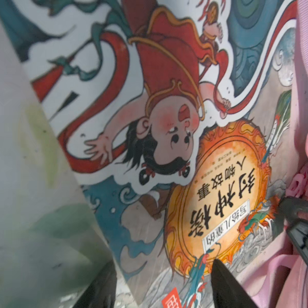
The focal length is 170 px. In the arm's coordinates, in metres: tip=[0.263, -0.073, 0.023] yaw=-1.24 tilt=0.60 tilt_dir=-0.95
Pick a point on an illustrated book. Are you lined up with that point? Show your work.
Illustrated book: at (162, 133)
Going straight down, the gripper lands at: (149, 253)
Offset right in the picture ≈ 0.010 m
Offset up in the picture ≈ 0.065 m
Picture right, in the arm's axes = (cos(yaw), sin(yaw)) = (cos(-1.24), sin(-1.24)) = (0.325, -0.946)
Picture up, in the arm's axes = (-sin(yaw), cos(yaw)) = (0.946, 0.325)
Move = offset right · picture right + offset up · picture up = 0.010 · (0.325, -0.946) + 0.065 · (0.946, 0.325) = (0.065, 0.012) m
New position = tip + move = (0.263, -0.073) + (0.065, 0.012) = (0.328, -0.061) m
Length of the move = √(0.065² + 0.012²) = 0.066 m
Lined up (within 0.02 m)? 0.066 ≥ 0.02, so no
